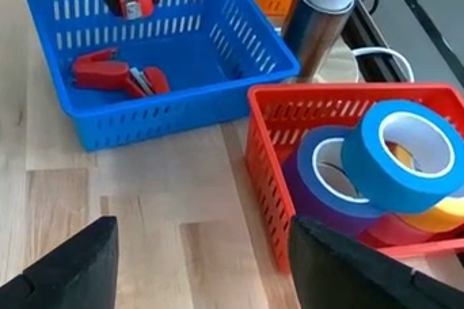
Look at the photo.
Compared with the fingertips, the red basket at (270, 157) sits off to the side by 4.5 cm right.
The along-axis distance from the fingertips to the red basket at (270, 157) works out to 12.9 cm.
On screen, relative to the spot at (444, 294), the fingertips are higher.
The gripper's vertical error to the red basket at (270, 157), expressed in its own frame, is 2.9 cm down.
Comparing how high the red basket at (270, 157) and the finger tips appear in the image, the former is higher.
